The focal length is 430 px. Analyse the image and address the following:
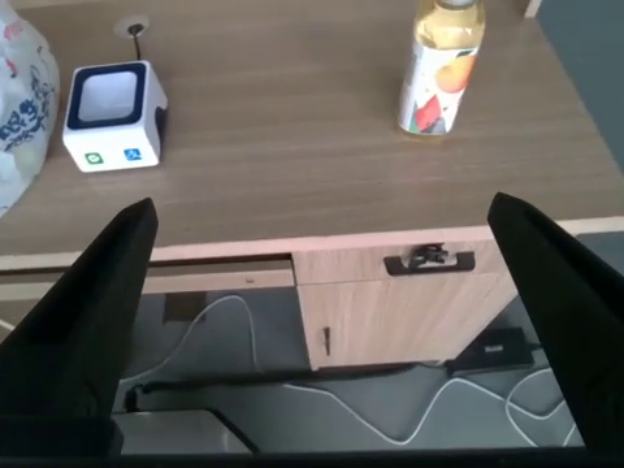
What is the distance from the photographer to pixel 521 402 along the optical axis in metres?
1.034

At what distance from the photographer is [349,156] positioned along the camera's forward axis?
485 millimetres

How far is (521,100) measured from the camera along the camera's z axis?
0.525m

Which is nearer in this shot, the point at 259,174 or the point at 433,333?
the point at 259,174

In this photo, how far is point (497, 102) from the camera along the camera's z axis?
0.525 metres

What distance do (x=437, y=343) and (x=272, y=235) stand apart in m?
0.553

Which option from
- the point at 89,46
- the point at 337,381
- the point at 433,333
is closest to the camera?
the point at 89,46

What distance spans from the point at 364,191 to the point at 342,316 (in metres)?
0.286

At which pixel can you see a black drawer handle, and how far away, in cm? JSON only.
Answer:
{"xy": [429, 260], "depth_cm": 49.0}

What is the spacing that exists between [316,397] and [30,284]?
706 mm

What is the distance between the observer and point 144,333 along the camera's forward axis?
3.601ft

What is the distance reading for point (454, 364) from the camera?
1.064 m

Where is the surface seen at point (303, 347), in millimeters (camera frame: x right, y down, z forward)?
(-23, 288, 1078)

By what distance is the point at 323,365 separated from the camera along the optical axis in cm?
100.3

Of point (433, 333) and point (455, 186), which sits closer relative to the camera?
point (455, 186)

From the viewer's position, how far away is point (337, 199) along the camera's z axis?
455 mm

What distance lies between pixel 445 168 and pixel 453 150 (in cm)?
3.0

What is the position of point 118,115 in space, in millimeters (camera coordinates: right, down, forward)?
(-211, -130, 452)
